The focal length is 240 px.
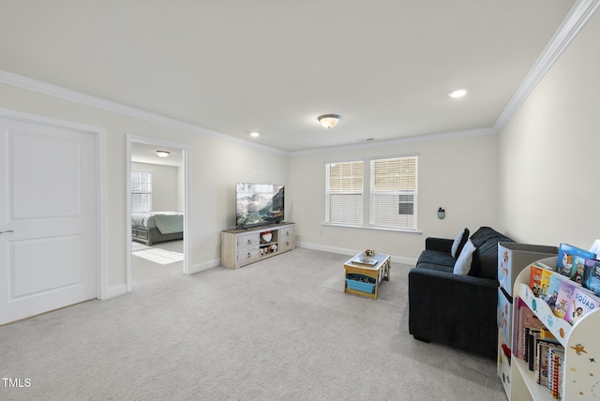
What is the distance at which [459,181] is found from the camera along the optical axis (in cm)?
423

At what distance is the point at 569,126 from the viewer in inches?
65.6

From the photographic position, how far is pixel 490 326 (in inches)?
76.4

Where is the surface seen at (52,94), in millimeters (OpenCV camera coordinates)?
(-2724, -1169, 2619)

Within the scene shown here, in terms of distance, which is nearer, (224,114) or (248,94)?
(248,94)

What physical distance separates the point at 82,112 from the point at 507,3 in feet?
13.4

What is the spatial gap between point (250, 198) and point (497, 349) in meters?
4.16

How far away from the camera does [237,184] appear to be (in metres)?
4.62

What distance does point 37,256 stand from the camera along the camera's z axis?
8.67 ft

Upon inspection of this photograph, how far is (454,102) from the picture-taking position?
9.49 ft

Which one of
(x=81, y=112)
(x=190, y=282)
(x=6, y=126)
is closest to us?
(x=6, y=126)

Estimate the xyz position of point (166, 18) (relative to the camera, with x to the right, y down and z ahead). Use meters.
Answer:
(-0.88, -1.20, 1.58)

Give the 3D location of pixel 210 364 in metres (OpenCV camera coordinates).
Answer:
(-0.72, 1.32, 1.91)

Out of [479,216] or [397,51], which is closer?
[397,51]

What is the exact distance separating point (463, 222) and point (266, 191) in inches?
151

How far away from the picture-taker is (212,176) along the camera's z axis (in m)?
4.43

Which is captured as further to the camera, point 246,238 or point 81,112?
point 246,238

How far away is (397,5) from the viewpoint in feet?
4.73

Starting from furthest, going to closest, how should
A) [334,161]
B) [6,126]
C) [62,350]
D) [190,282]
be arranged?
[334,161] > [190,282] > [6,126] > [62,350]

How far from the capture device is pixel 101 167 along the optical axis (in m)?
3.00

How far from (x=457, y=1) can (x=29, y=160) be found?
4.06 m

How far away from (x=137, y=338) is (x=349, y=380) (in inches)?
76.4

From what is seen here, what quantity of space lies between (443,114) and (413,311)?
105 inches
